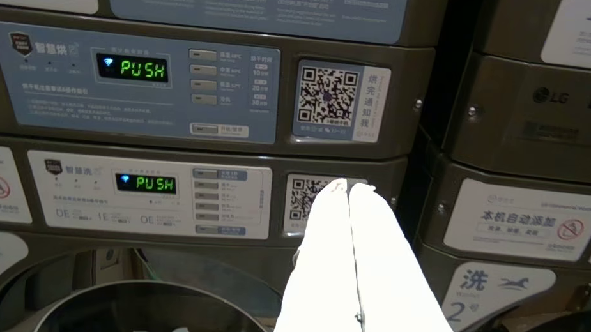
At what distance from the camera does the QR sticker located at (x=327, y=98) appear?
It's about 46.7 cm away.

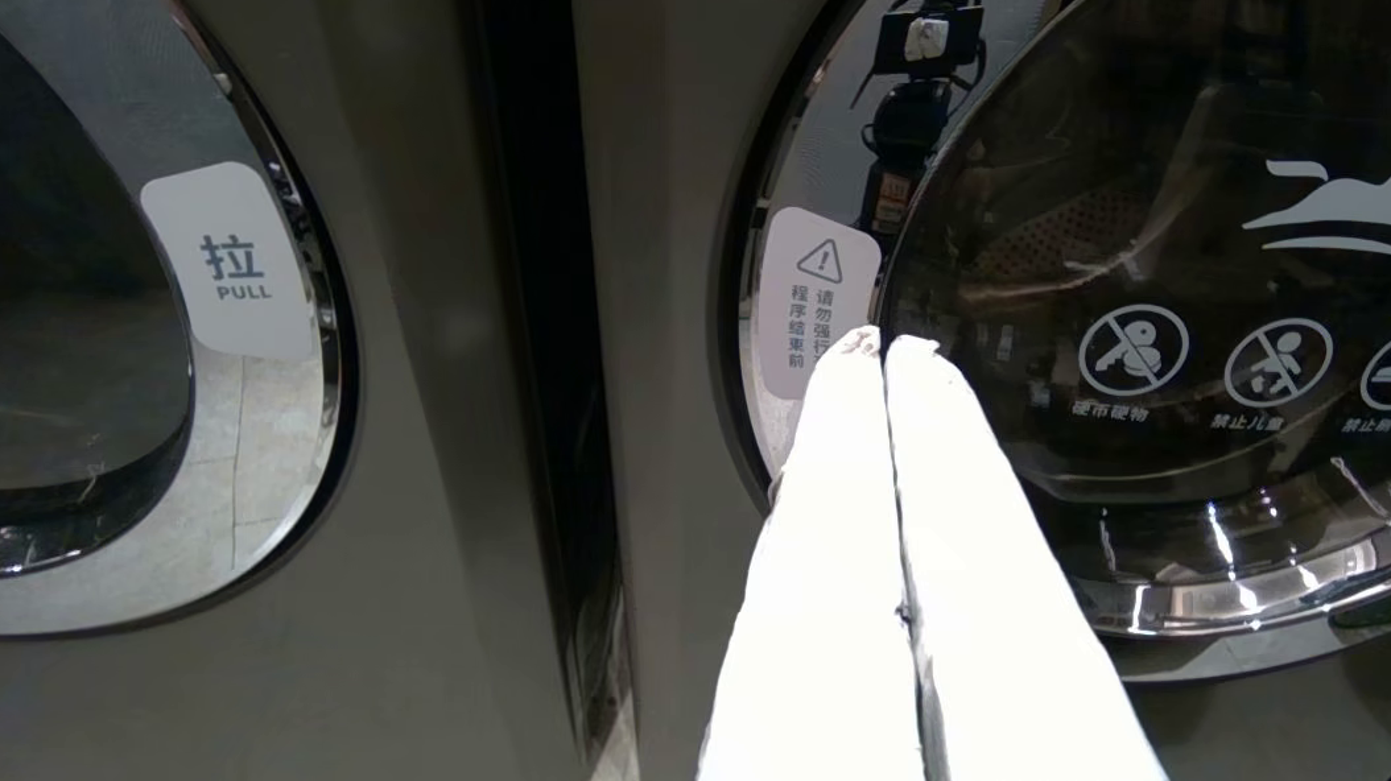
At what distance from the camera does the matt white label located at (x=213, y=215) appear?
It's about 37.9 cm away.

